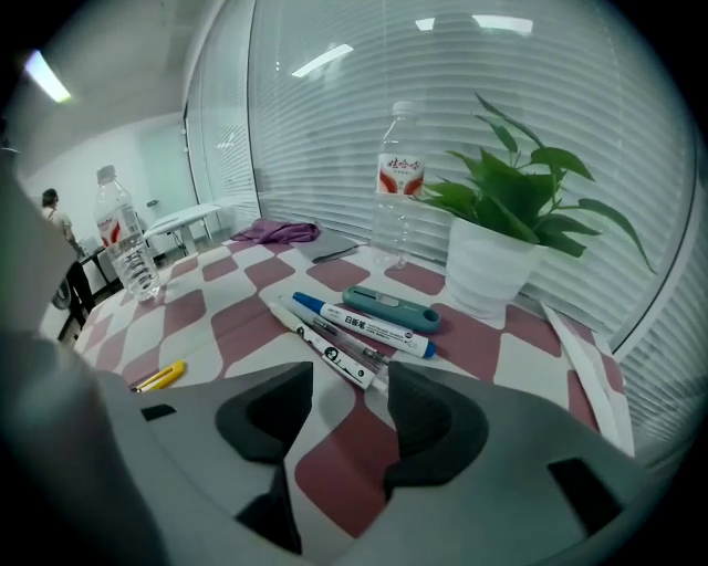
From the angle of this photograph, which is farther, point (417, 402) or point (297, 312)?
point (297, 312)

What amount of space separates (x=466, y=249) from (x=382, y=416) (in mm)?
157

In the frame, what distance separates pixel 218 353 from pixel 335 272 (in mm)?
178

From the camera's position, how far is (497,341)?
135mm

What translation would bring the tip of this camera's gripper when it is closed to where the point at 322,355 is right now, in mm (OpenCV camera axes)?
(-18, 11, 27)

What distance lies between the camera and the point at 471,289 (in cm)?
15.0

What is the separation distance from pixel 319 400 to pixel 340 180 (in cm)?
40.3

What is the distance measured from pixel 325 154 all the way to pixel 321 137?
4.5 centimetres

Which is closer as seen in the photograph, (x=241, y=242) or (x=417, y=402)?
(x=417, y=402)

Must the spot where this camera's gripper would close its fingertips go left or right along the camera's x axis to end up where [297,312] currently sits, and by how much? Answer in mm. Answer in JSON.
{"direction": "left", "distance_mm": 49}

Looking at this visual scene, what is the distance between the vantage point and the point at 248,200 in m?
0.67

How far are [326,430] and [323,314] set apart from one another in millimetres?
97

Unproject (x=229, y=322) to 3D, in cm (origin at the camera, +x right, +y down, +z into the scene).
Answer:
(-13.6, 4.7, 15.8)

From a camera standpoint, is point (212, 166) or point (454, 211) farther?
point (212, 166)

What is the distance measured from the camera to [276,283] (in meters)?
0.22

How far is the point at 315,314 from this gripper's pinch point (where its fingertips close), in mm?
62

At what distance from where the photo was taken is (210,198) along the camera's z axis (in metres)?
1.22

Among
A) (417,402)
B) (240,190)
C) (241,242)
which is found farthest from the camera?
(240,190)

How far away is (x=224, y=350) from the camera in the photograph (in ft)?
0.42

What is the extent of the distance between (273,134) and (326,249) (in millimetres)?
474

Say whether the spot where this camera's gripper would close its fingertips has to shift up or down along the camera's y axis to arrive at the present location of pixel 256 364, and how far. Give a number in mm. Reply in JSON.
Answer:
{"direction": "down", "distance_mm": 18}

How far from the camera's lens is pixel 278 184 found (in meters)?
0.50

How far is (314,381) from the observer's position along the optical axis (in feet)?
0.37

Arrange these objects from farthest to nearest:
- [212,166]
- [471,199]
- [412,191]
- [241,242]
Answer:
[212,166] → [241,242] → [412,191] → [471,199]

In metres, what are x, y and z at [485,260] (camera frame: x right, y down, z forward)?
(0.120, -0.018, 0.126)

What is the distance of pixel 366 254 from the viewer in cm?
29.7

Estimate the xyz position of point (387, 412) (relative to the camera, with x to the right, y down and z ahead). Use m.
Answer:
(0.024, 0.090, 0.094)
